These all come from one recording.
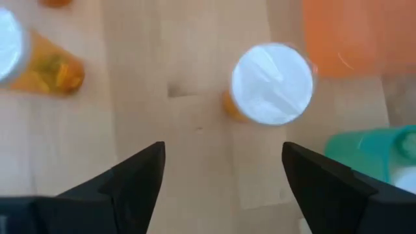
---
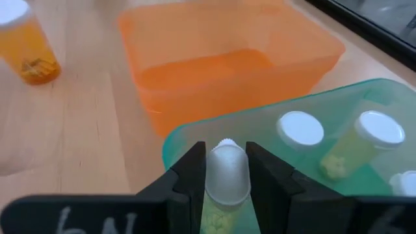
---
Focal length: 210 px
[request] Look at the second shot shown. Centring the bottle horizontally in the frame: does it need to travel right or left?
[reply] left
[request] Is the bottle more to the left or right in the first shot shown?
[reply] left
